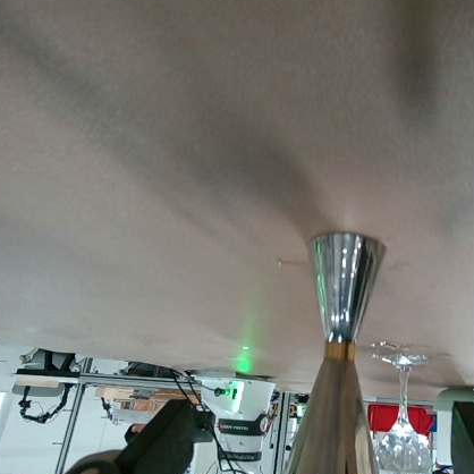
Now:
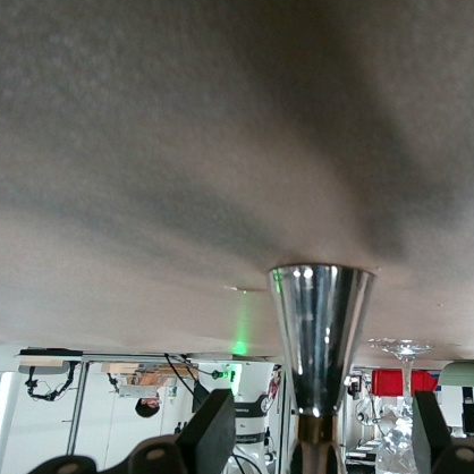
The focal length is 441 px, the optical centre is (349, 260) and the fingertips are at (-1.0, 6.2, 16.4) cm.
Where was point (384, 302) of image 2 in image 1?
[392, 281]
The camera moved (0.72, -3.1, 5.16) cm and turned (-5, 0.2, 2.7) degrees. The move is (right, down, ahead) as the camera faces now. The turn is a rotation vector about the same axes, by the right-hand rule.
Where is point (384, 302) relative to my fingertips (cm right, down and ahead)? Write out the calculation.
Same point in image 1: (392, 281)
Lens distortion: small
Corrected for the turn = (392, 281) rotated by (5, -0.2, -2.7) degrees = (390, 240)
Shift in y = 240 - 302 = -62 px
Pixels from centre = 240 - 260 = -20 px
Depth = (focal length * move down - pixels from centre * move ahead) / shift = (441 * (-3.1) - (-20) * 5.16) / (-62) = (-1367.1 - (-103.2)) / (-62) = -1263.9 / (-62) = 20.4 cm
Right of the camera = (x - centre x) * depth / focal length = (384 - 349) * 20.4 / 441 = 1.6 cm
Down from the camera = (y - centre y) * depth / focal length = (302 - 260) * 20.4 / 441 = 1.9 cm
From the fingertips = (right, down, depth) - fingertips = (1.6, 1.9, 20.4) - (-1.0, 6.2, 16.4) = (2.6, -4.3, 4.0) cm
Between the fingers? no
